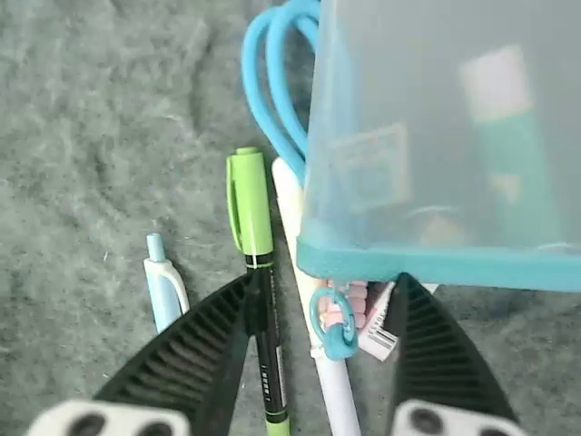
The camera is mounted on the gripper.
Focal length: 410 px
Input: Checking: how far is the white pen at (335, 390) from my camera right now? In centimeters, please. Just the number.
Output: 18
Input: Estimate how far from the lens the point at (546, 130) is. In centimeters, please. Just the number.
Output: 15
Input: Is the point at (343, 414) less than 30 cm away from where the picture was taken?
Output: Yes.
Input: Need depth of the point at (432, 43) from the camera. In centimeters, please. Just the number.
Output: 15
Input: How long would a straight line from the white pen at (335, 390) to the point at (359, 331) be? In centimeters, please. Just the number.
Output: 3
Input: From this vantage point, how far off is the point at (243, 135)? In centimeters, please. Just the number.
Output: 17
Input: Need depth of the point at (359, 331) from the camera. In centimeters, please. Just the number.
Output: 16
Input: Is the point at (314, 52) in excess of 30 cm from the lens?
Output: No.
